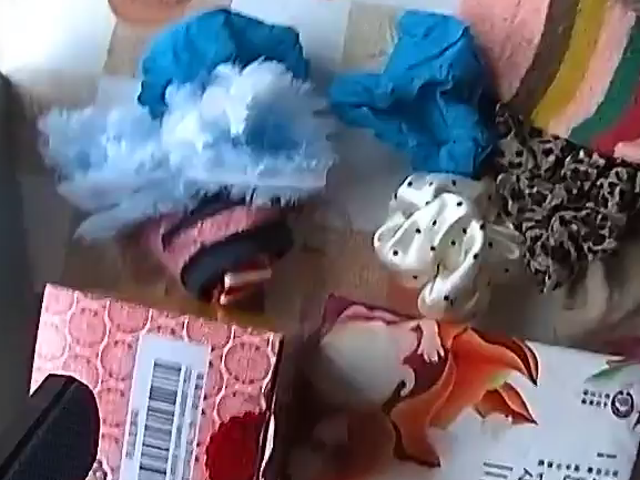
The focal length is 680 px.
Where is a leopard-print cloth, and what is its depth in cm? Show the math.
Location: (568, 197)
Opposite edges: (555, 286), (598, 152)
Span in pixels = √((598 - 555)² + (286 - 152)²) = 141 px
Actual span ≈ 5.9 cm
Distance = focal length · actual span / span in pixels = 680 · 5.9 / 141 = 28.5 cm
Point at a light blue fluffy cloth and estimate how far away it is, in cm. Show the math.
Location: (247, 133)
Opposite edges: (177, 86), (199, 200)
Span in pixels = √((199 - 177)² + (200 - 86)²) = 116 px
Actual span ≈ 4.7 cm
Distance = focal length · actual span / span in pixels = 680 · 4.7 / 116 = 27.6 cm
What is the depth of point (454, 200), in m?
0.266
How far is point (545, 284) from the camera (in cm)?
28.1
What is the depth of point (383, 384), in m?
0.255
